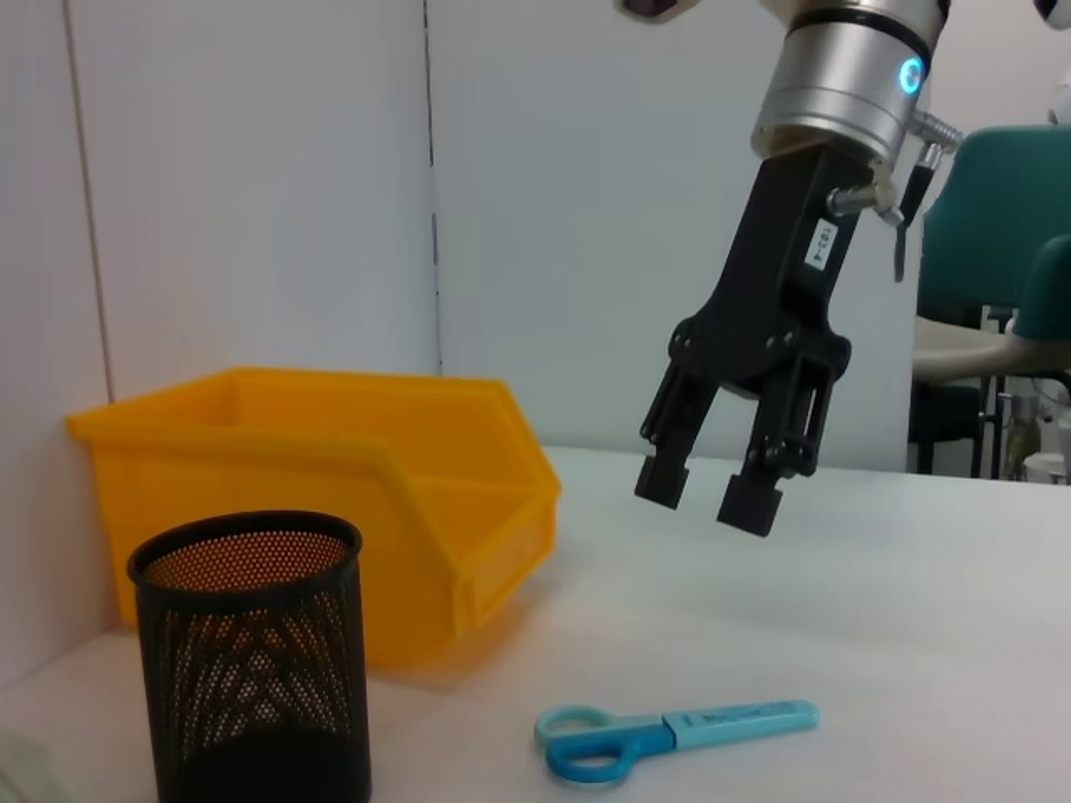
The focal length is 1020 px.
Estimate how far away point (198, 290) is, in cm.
60.7
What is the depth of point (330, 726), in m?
0.370
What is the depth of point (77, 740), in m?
0.446
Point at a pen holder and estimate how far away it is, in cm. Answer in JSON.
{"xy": [251, 668], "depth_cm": 35.0}
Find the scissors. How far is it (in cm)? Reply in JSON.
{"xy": [670, 735], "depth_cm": 42.3}
